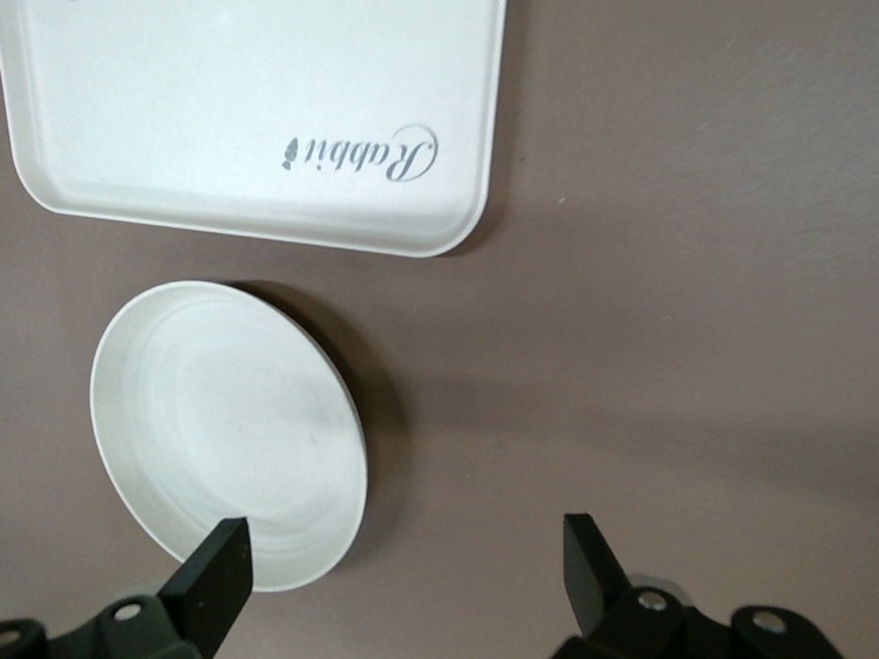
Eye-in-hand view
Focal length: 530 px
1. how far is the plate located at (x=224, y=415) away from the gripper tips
I estimate 21.3 centimeters.
